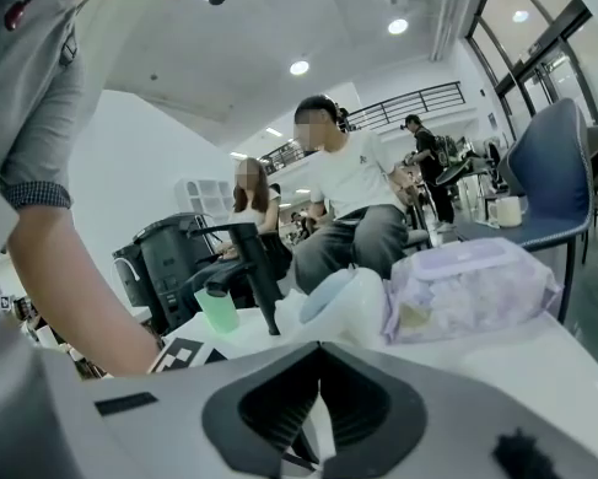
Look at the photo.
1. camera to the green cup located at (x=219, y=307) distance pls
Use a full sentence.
From the lens, the green cup located at (x=219, y=307) is about 1.2 ft away.
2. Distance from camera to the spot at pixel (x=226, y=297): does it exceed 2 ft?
No
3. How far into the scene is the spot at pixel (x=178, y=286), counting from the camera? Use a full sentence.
In camera coordinates, the spot at pixel (x=178, y=286) has a depth of 4.5 ft.
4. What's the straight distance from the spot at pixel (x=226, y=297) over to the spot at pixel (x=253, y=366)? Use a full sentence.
The 3D distance between the spot at pixel (x=226, y=297) and the spot at pixel (x=253, y=366) comes to 1.1 ft.
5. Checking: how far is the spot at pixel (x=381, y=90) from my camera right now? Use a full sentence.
From where the picture was taken, the spot at pixel (x=381, y=90) is about 15.6 ft away.
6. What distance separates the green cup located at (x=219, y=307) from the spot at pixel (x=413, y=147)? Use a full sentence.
A straight line from the green cup located at (x=219, y=307) to the spot at pixel (x=413, y=147) would be 21.7 ft long.
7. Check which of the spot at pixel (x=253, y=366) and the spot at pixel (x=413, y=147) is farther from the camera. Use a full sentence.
Depth comparison of the spot at pixel (x=253, y=366) and the spot at pixel (x=413, y=147): the farther is the spot at pixel (x=413, y=147).
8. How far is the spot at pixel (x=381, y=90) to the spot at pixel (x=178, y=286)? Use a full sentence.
The estimated distance from the spot at pixel (x=178, y=286) to the spot at pixel (x=381, y=90) is 23.6 ft.
